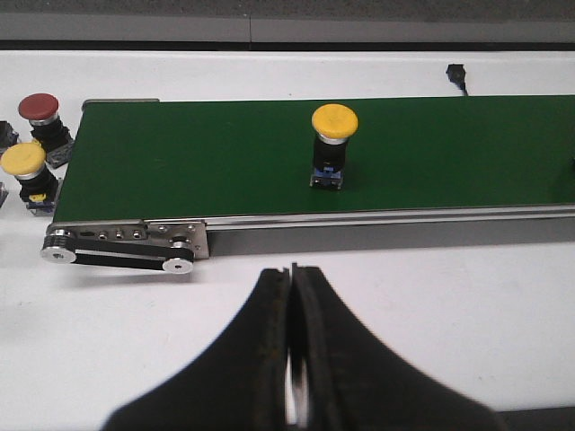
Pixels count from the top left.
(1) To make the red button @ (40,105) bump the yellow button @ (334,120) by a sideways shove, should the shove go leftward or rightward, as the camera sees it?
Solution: rightward
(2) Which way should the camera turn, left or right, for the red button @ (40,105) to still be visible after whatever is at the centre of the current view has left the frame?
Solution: left
